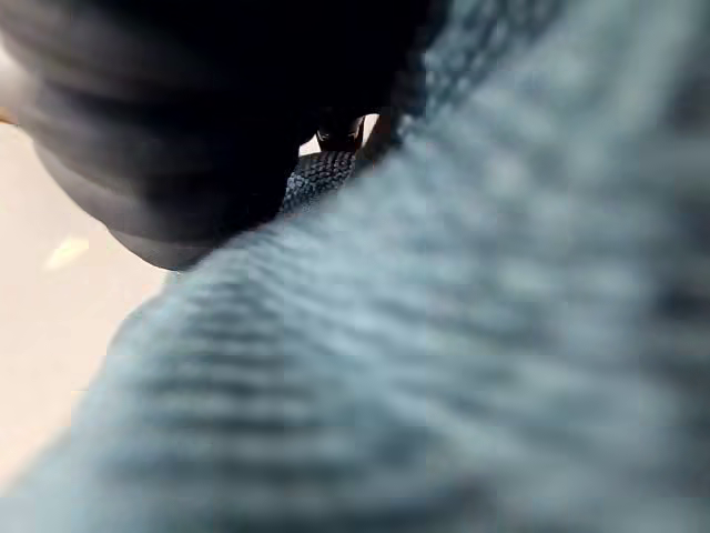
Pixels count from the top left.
What's the distance from my viewpoint to the point at x=332, y=442?
Answer: Roughly 4.8 cm.
Does the gap between the lens and the point at x=488, y=122 exceed 5 cm? Yes or no?
Answer: yes
For this image, determine the depth of the point at x=456, y=349.
Answer: 5.3 cm.
the depth at the point at x=433, y=234?
Answer: It's roughly 6.3 cm from the lens.
